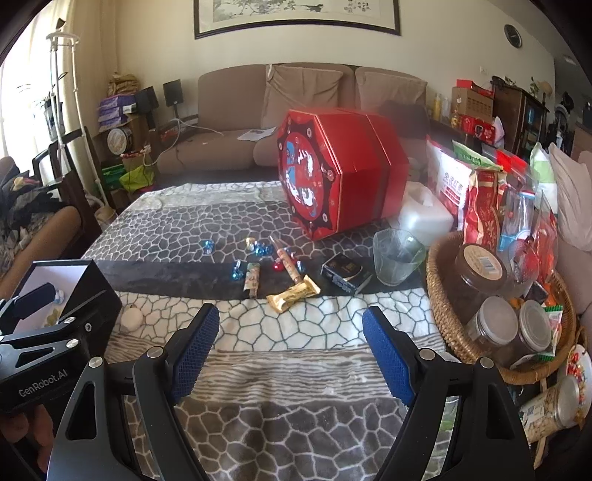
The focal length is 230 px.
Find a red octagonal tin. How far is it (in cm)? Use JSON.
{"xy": [333, 174], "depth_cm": 32.1}
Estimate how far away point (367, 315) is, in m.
0.11
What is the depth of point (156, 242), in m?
0.49
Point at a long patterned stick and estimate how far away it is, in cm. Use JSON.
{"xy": [287, 265], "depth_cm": 40.1}
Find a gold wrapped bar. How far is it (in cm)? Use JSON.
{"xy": [292, 296], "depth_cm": 35.1}
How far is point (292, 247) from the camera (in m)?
0.46
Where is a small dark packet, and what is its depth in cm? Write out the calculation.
Position in the image: (344, 274)
Opposite edges: (326, 260), (365, 286)
Size in the image = √((365 − 326)² + (286 − 260)²) = 47 px
Real size ≈ 8.0 cm
Distance = focal length × real size ÷ size in the image = 230 × 8.0 ÷ 47 = 39.1 cm
